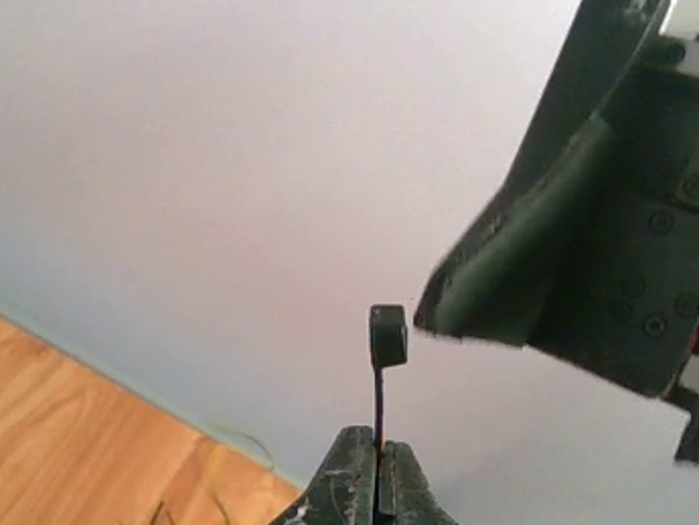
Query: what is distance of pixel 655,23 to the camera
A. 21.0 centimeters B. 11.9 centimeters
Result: A. 21.0 centimeters
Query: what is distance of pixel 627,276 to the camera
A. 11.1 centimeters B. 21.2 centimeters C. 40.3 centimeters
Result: B. 21.2 centimeters
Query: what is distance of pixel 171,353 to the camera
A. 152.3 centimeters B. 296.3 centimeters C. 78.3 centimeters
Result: C. 78.3 centimeters
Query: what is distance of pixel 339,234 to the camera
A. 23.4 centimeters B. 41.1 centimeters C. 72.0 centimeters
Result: C. 72.0 centimeters
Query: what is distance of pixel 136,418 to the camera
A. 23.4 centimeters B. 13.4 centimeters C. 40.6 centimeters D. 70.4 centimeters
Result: D. 70.4 centimeters
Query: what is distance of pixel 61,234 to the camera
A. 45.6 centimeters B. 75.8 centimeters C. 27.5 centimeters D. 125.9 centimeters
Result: B. 75.8 centimeters
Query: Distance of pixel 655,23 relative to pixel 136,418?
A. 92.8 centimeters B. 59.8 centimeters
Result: B. 59.8 centimeters
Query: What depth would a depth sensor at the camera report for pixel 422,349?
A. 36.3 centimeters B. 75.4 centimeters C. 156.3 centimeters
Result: B. 75.4 centimeters
